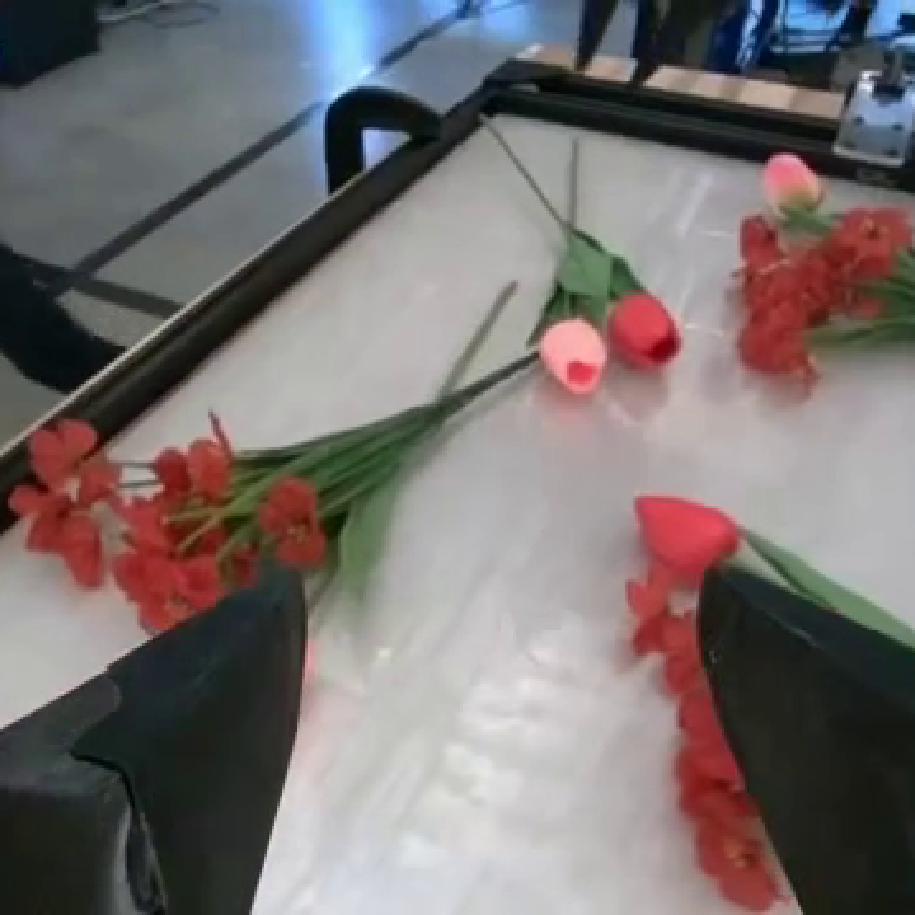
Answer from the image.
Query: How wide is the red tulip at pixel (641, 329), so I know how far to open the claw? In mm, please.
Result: 36 mm
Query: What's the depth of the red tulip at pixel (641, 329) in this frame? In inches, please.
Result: 17.2 in
